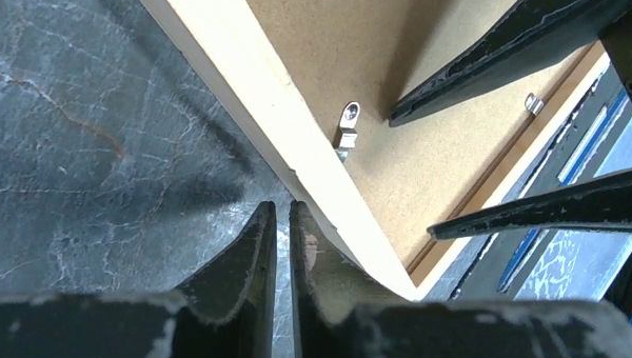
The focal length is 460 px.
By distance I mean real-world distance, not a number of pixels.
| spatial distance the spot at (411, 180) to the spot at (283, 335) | 8.8cm. |
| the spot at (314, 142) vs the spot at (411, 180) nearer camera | The spot at (314, 142). |
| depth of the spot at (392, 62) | 15.8cm. |
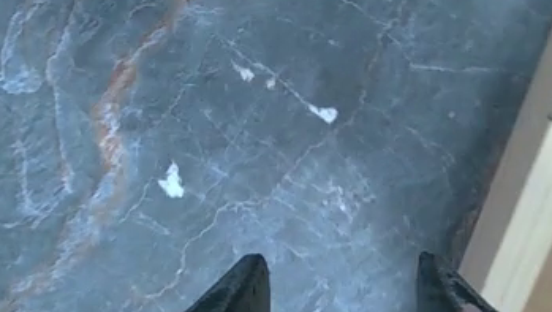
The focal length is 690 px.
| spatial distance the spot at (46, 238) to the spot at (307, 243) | 7.6cm. |
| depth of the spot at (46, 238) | 20.6cm. |
